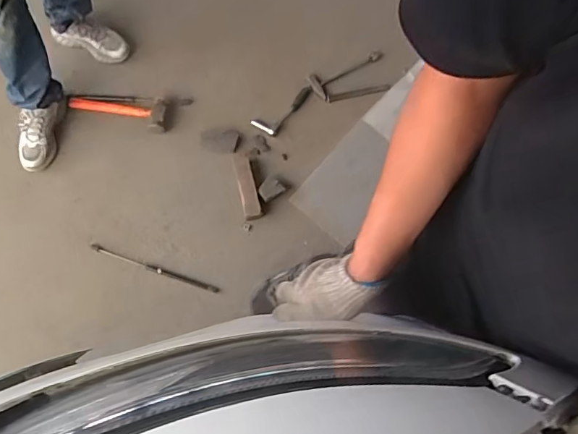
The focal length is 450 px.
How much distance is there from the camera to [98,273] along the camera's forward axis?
1.244 metres

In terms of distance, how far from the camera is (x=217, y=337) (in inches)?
17.57

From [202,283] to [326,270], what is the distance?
0.816 m

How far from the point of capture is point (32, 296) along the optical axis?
3.882 feet

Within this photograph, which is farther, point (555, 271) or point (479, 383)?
point (479, 383)

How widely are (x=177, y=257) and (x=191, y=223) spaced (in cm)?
11.4

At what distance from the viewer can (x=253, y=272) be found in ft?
4.328

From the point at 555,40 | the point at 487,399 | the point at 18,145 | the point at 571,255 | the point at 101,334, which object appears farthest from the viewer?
the point at 18,145

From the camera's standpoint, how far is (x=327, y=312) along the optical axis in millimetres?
504

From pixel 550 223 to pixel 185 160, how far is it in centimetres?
117.7

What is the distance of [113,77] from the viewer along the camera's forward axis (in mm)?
1543

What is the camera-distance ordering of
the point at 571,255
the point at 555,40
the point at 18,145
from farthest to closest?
1. the point at 18,145
2. the point at 571,255
3. the point at 555,40

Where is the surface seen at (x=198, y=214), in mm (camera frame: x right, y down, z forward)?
(-282, -4, 1359)

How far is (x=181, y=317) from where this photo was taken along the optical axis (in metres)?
1.244

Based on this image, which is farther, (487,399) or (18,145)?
(18,145)

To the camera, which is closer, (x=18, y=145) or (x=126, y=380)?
(x=126, y=380)

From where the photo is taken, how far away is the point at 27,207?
4.159ft

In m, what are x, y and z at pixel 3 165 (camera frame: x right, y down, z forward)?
(-0.869, -0.157, 1.291)

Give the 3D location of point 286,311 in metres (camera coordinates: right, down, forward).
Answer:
(-0.006, 0.113, 0.532)

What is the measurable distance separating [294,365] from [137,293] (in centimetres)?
95.9

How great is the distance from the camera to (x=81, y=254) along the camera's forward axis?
1252mm

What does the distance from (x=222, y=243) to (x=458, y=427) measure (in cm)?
102.2

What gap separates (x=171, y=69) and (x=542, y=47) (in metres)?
1.322
